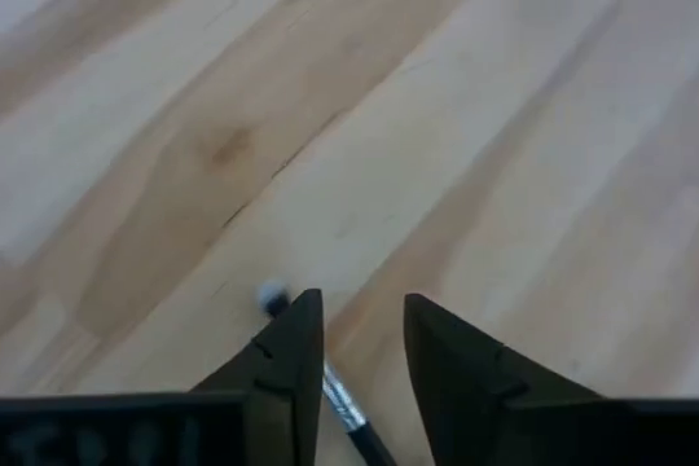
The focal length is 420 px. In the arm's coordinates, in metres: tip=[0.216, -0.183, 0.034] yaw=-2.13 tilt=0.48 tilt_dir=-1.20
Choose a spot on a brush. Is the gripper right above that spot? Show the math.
Brush: at (341, 396)
Going straight down, the gripper lands at: (332, 296)
Offset right in the picture ≈ 0.002 m
Offset up in the picture ≈ -0.032 m
Picture right, in the arm's axes = (cos(yaw), sin(yaw)) = (cos(-2.13), sin(-2.13)) = (-0.531, -0.848)
Picture up, in the arm's axes = (-sin(yaw), cos(yaw)) = (0.848, -0.531)
Move = offset right × picture right + offset up × picture up = 0.002 × (-0.531, -0.848) + (-0.032) × (0.848, -0.531) = (-0.028, 0.015) m
Target = tip + move = (0.216, -0.183) + (-0.028, 0.015) = (0.188, -0.168) m
Distance to move = √((-0.028)² + 0.015²) = 0.032 m
Lined up (within 0.02 m)? 0.032 ≥ 0.02, so no
